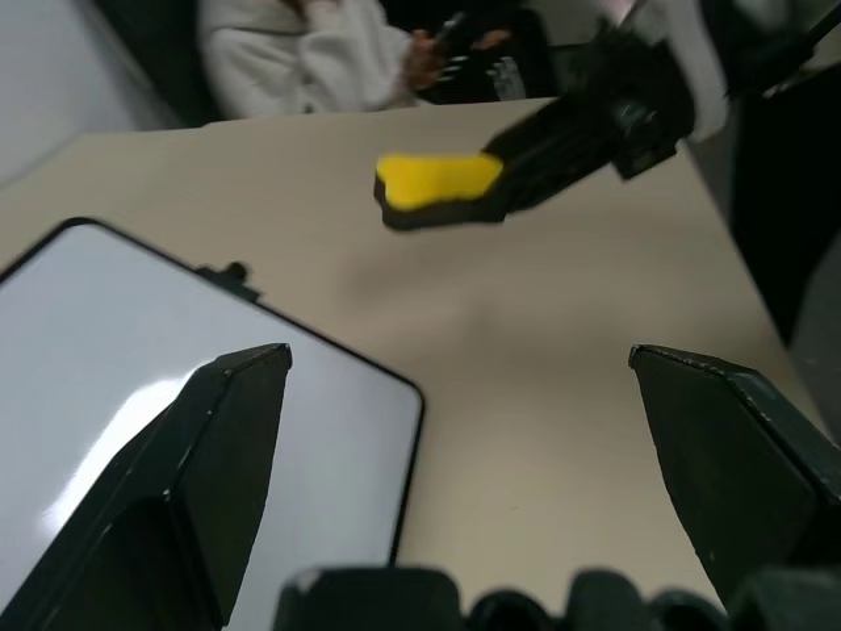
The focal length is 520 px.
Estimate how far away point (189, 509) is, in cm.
6.1
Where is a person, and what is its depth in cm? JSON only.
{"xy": [317, 54], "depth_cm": 82.2}
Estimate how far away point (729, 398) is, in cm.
7.3
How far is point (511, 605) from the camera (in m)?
0.06
